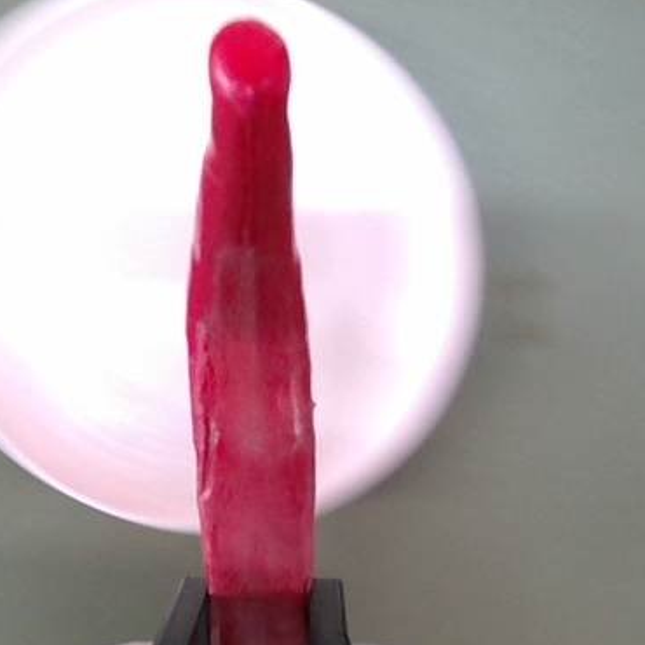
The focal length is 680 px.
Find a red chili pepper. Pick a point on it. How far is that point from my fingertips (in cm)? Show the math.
Where the fingertips would meet: pixel (259, 618), depth: about 16.4 cm
Red chili pepper: pixel (248, 328), depth: about 11.9 cm
Forward = object depth - fingertip depth = 11.9 - 16.4 = -4.5 cm
Right of the fingertips: about 0.1 cm
Down from the fingertips: about -6.8 cm
Distance = sqrt(forward^2 + right^2 + down^2) = sqrt((-4.5)^2 + 0.1^2 + (-6.8)^2) = 8.2 cm
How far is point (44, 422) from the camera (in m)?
0.264
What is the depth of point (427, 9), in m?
0.234
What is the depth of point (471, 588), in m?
0.296
